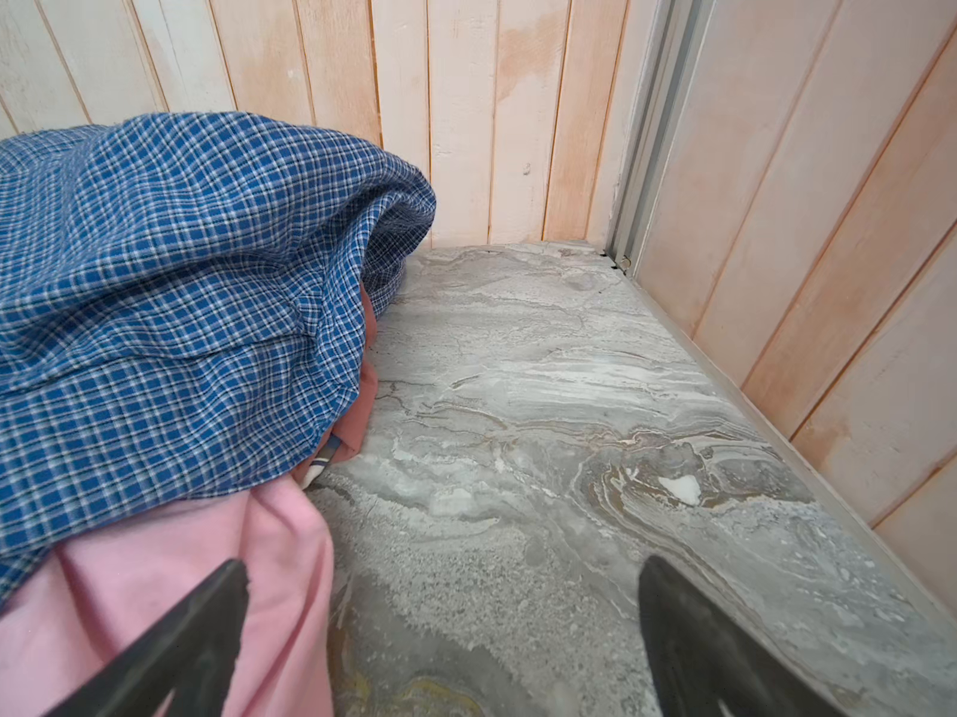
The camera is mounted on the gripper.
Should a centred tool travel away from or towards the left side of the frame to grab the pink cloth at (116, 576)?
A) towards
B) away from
A
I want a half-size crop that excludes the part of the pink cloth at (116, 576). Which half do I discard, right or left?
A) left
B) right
A
